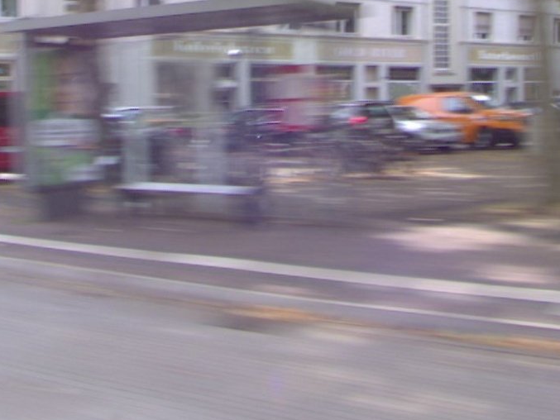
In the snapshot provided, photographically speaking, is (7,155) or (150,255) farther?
(7,155)

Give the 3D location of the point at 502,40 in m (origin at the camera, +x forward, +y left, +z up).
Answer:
(48.59, -13.28, 9.80)

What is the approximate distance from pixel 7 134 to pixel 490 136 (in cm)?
1446

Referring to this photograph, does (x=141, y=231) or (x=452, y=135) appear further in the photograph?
(x=452, y=135)

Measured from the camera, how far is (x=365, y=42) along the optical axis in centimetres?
4222

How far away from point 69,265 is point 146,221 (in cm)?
255

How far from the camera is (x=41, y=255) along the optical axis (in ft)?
27.1

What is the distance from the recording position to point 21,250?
855cm

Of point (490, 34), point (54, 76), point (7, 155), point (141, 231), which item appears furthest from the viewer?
point (490, 34)

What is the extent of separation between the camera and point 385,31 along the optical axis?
43039mm

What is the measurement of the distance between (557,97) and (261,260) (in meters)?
4.32

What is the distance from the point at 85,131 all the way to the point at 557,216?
20.0 feet

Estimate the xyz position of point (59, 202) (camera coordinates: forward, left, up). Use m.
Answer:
(10.59, 2.91, 0.09)

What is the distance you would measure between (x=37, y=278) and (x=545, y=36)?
633cm

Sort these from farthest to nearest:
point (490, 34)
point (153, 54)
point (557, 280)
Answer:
point (490, 34)
point (153, 54)
point (557, 280)

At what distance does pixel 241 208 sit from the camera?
37.0ft

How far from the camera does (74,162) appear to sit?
35.4 ft

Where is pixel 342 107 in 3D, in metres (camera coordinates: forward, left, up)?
(9.18, -0.70, 1.11)

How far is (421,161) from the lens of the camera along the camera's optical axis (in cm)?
2088

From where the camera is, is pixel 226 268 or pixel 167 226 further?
pixel 167 226

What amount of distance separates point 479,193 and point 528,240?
4.63 m

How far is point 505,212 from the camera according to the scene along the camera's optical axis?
33.0ft

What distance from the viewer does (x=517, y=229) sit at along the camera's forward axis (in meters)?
8.94
